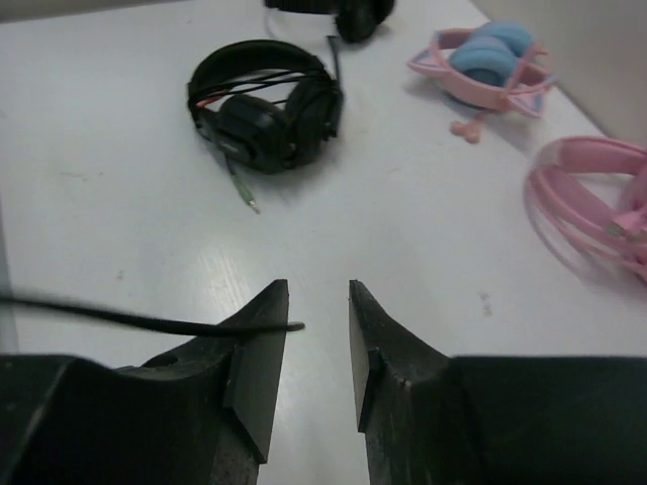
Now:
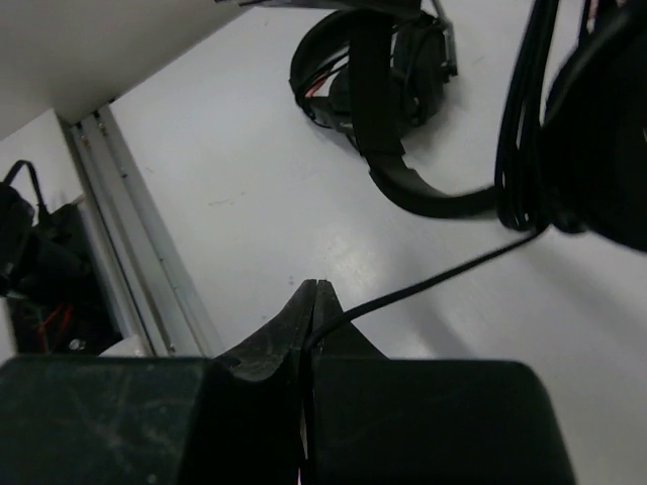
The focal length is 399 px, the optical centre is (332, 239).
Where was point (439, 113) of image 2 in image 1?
[314, 164]
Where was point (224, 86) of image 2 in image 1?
[123, 62]
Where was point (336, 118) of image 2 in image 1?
[218, 135]
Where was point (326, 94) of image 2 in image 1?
[215, 110]
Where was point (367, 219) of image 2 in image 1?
[216, 238]
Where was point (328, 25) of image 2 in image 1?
[243, 49]
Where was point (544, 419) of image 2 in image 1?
on the gripper
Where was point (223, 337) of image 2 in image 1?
[20, 316]
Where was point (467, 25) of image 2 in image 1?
[364, 99]
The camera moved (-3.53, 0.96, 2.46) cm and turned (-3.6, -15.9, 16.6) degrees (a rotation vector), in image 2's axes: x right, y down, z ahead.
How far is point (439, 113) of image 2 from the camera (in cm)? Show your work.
In image 1: (314, 164)
Lens distortion: small
Corrected for the turn = (314, 164) rotated by (3.6, 15.9, -16.6) degrees = (400, 128)
Shift in x = 400 − 439 = -39 px
Pixels from centre = 400 − 332 = 68 px
Depth = (focal length × move right − pixels from centre × move ahead) ÷ shift = (399 × (-3.53) − 68 × 2.46) ÷ (-39) = (-1408.47 − 167.28) ÷ (-39) = -1575.75 ÷ (-39) = 40.4 cm
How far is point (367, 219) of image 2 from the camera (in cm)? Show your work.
In image 1: (216, 238)
Lens distortion: small
Corrected for the turn = (216, 238) rotated by (3.6, 15.9, -16.6) degrees = (329, 230)
Shift in x = 329 − 367 = -38 px
Pixels from centre = 329 − 332 = -3 px
Depth = (focal length × move right − pixels from centre × move ahead) ÷ shift = (399 × (-3.53) − (-3) × 2.46) ÷ (-38) = (-1408.47 − (-7.38)) ÷ (-38) = -1401.09 ÷ (-38) = 36.9 cm
